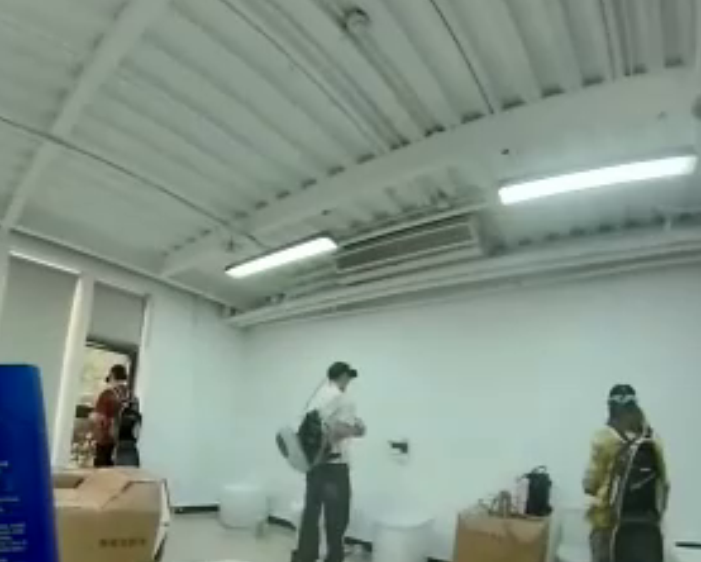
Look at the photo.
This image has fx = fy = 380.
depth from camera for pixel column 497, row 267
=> 324.4 centimeters
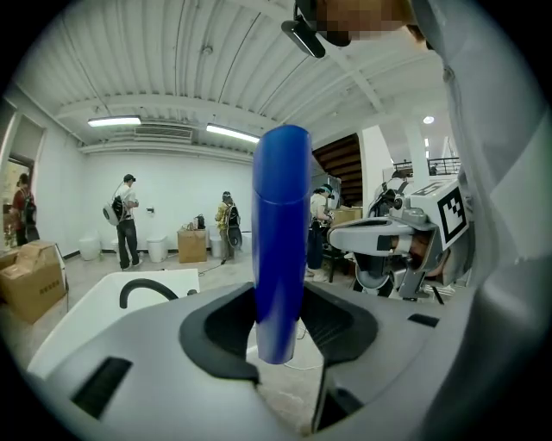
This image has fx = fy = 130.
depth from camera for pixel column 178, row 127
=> 190.8 centimeters
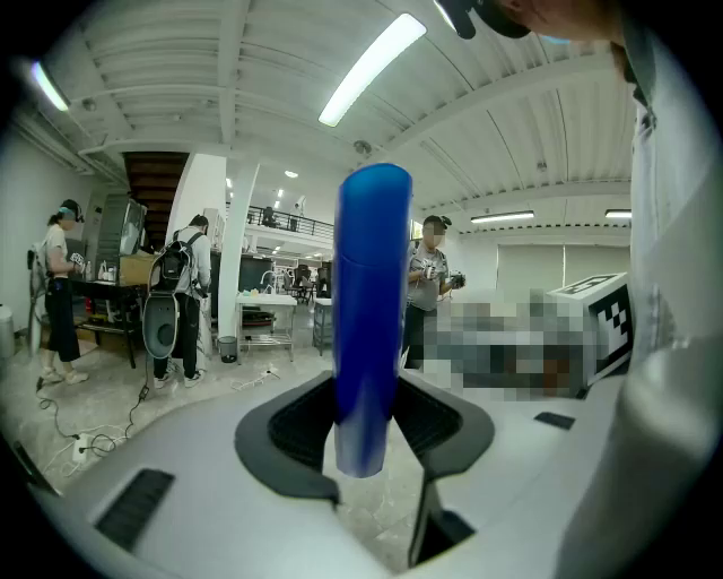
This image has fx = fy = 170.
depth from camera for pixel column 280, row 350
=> 228.8 centimeters
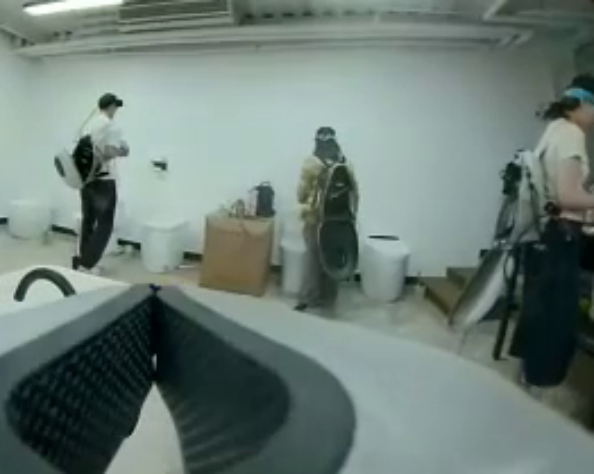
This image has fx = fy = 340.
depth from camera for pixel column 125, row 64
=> 343.9 centimeters
